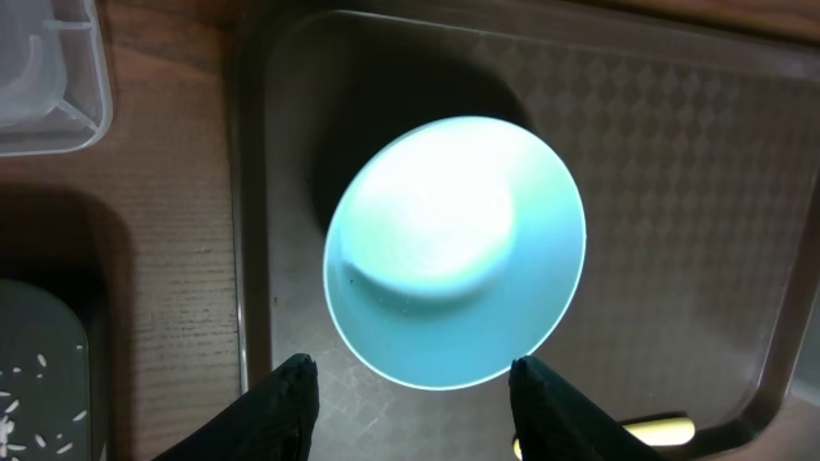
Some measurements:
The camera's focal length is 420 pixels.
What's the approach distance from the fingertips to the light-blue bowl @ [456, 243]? 12.7 cm
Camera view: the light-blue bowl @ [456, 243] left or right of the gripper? Right
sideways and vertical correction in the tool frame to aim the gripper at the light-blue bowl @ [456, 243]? Right 2.4 cm; down 3.2 cm
